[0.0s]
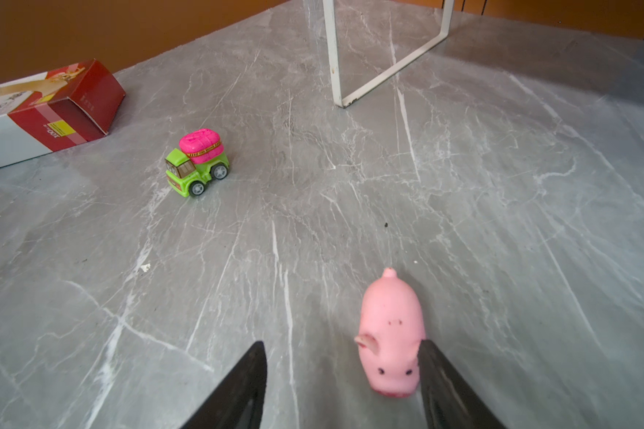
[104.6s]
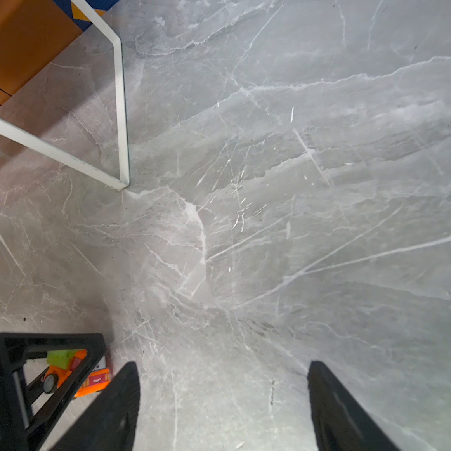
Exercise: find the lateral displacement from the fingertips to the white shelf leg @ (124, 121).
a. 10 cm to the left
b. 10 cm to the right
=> a.
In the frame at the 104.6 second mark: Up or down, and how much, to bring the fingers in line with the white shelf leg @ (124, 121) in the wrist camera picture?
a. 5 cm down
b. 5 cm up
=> b.
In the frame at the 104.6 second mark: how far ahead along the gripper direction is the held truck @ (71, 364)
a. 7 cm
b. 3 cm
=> a.
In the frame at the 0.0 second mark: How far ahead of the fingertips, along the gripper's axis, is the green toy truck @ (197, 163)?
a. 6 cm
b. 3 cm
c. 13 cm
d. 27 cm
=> c.
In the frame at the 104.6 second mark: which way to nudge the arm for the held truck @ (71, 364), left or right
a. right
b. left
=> b.
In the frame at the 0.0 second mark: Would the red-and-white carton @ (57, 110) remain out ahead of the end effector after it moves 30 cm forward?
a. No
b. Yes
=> a.
